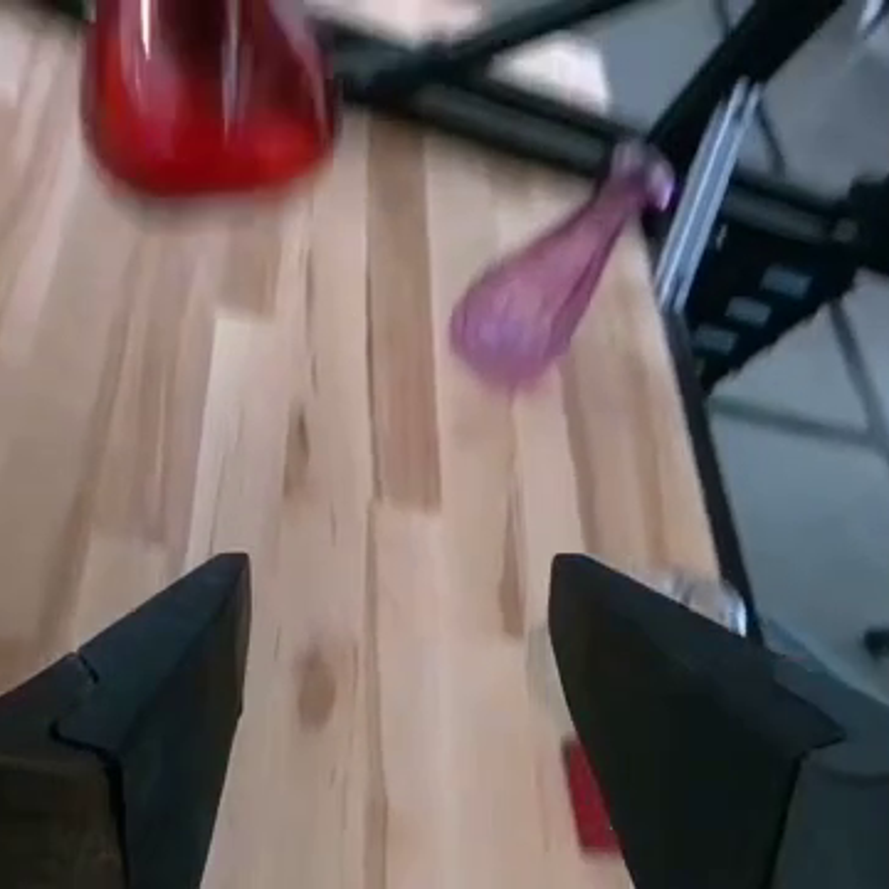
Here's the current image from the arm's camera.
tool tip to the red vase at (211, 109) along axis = 10.4 cm.
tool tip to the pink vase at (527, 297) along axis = 36.9 cm.
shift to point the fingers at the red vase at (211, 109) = 4.0 cm left, then 6.7 cm up.
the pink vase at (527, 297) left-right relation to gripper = Right.
